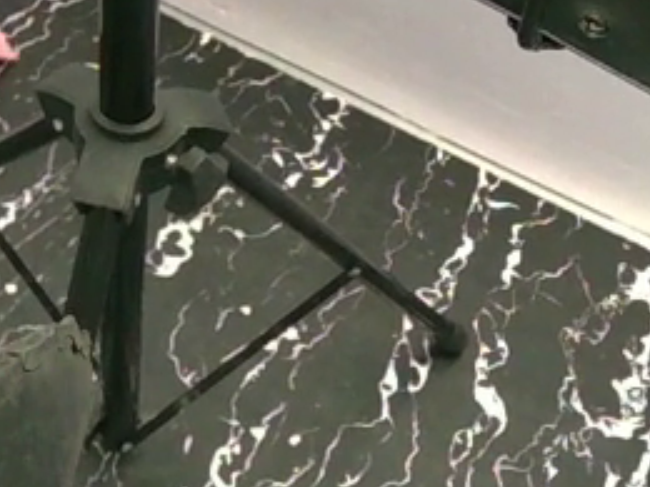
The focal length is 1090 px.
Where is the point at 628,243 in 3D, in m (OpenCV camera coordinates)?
(0.216, 0.000, 0.752)

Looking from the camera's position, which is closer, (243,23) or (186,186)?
(186,186)

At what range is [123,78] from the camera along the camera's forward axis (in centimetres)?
37.4

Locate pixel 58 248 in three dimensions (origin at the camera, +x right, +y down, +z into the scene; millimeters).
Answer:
(-159, 3, 679)

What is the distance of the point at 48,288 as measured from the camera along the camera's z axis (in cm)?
66.0

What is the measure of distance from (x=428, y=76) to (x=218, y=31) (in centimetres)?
16.3

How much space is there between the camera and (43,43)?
0.780m

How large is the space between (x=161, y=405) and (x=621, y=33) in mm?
488

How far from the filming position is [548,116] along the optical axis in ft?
2.458

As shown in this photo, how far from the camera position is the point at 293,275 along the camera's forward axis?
2.274 ft

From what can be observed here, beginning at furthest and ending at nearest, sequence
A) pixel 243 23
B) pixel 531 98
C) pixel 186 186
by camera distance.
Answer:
1. pixel 243 23
2. pixel 531 98
3. pixel 186 186

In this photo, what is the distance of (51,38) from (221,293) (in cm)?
24.2

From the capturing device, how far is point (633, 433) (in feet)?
2.162

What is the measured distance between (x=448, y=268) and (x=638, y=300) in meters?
0.133

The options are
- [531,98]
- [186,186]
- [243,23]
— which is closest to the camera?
[186,186]

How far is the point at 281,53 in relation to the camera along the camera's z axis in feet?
2.649

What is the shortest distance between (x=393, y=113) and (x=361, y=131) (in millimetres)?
31

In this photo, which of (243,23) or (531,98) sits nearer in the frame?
(531,98)

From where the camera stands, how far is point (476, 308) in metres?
0.697

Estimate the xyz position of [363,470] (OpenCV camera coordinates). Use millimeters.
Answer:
(23, 128, 618)

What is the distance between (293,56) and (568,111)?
0.682ft

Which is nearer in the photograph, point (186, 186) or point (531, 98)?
point (186, 186)

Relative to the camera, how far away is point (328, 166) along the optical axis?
2.467ft
